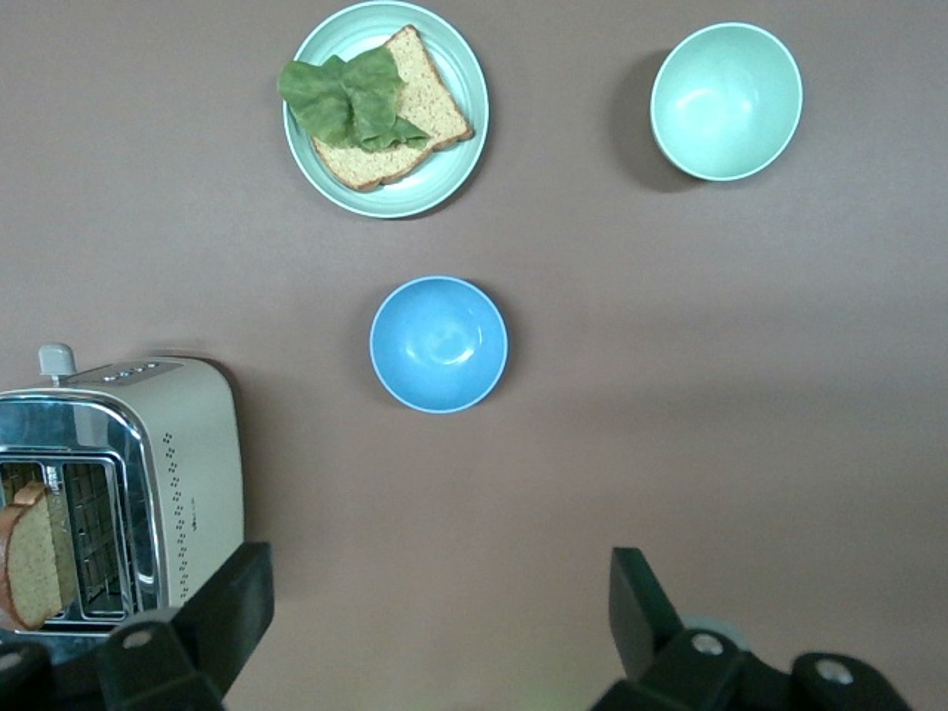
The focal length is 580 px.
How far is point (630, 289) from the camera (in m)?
0.60
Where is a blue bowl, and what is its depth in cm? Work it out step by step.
Position in the image: (439, 332)
Opposite edges: (371, 344), (507, 344)
Apparent span = 507 − 371 = 136 px
Actual span ≈ 13.6 cm
Depth = focal length × actual span / apparent span = 580 × 13.6 / 136 = 58.0 cm
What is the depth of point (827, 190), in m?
0.57
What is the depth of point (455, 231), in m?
0.59
